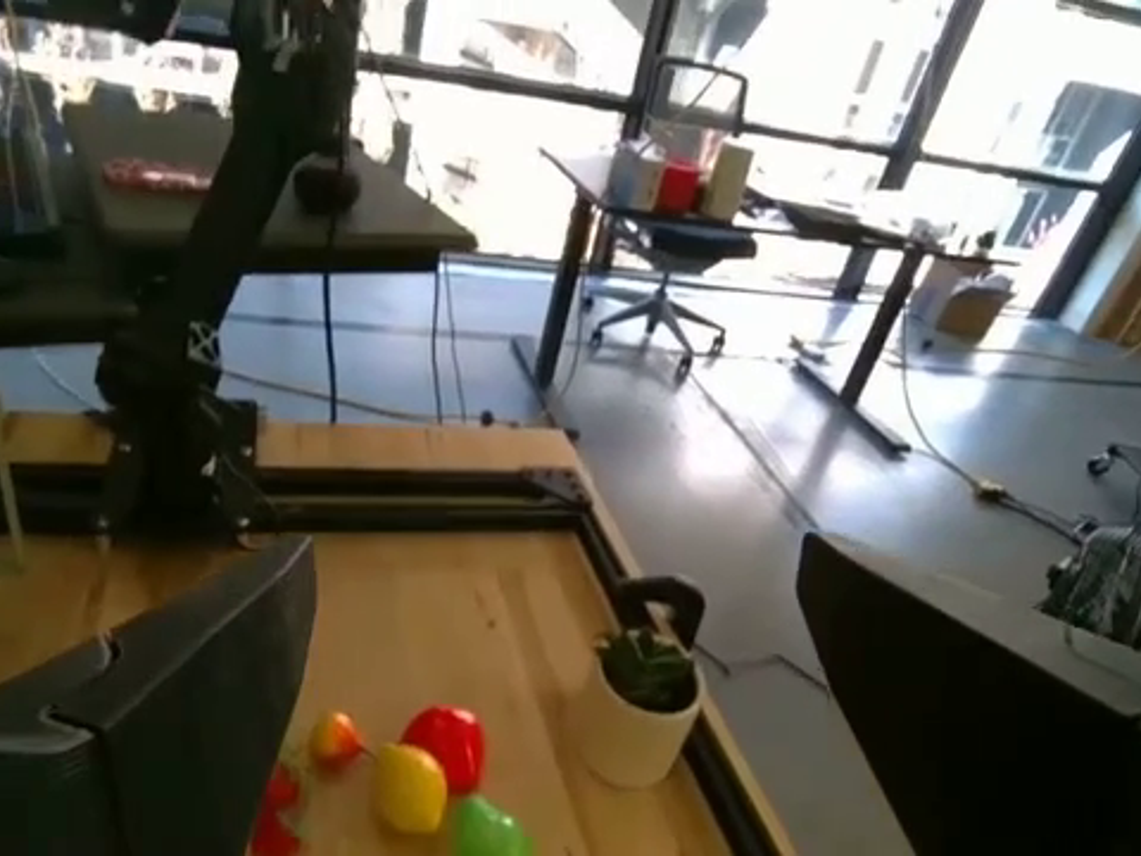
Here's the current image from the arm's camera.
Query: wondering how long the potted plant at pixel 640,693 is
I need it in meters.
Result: 0.102
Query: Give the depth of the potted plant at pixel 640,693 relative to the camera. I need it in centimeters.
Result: 50.2
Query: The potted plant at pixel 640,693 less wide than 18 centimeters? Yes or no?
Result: Yes
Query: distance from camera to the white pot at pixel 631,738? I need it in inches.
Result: 19.5
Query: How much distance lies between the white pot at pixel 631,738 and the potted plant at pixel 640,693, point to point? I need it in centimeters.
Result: 2.9
